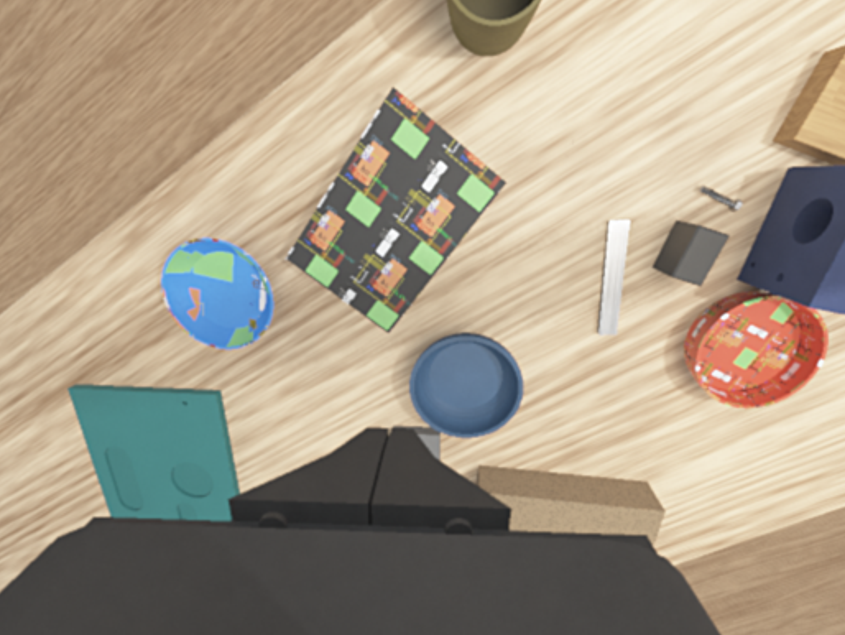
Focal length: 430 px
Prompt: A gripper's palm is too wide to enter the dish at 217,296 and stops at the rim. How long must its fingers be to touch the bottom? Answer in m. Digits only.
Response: 0.02

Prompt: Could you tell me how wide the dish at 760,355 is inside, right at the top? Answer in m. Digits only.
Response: 0.10

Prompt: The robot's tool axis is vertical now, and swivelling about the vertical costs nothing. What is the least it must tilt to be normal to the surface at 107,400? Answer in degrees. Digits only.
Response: 0

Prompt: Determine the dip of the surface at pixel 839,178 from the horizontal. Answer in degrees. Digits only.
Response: 90

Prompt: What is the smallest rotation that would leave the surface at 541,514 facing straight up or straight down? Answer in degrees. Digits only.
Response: 0

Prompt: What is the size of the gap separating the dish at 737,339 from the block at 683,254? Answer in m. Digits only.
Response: 0.04

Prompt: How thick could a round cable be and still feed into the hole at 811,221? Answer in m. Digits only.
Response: 0.03

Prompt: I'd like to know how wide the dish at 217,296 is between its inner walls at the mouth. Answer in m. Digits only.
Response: 0.10

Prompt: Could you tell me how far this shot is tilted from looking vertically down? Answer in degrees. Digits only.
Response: 19

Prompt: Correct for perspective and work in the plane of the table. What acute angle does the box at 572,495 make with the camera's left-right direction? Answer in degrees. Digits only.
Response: 3

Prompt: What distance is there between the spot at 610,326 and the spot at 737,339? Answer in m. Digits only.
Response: 0.12

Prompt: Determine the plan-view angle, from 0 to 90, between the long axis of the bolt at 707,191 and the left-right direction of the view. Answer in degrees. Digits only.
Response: 24

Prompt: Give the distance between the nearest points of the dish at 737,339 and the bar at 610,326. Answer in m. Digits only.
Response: 0.07

